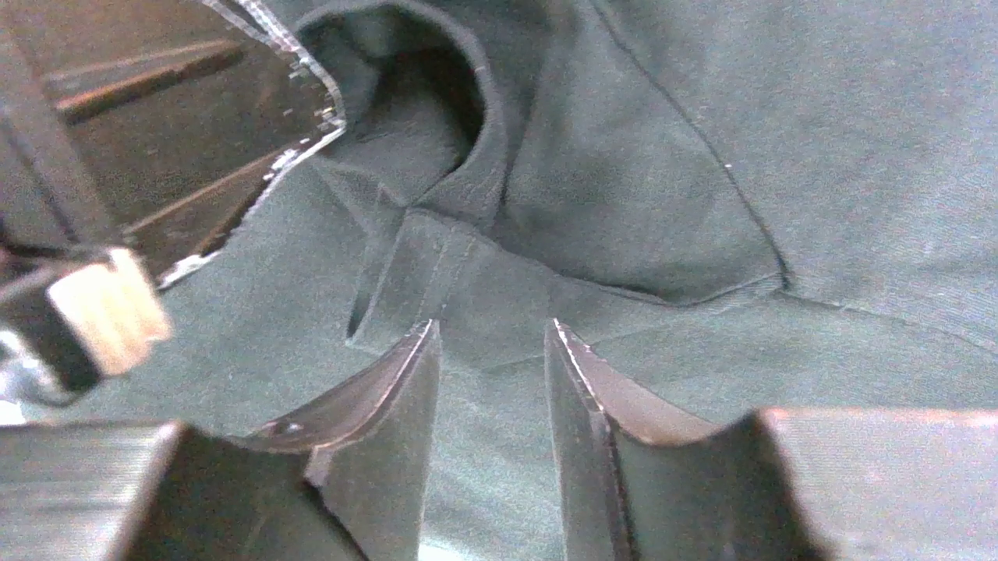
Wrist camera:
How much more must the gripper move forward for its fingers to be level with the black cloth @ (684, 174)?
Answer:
3.0 centimeters
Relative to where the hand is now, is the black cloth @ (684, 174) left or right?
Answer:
right
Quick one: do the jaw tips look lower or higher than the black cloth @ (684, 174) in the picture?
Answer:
lower
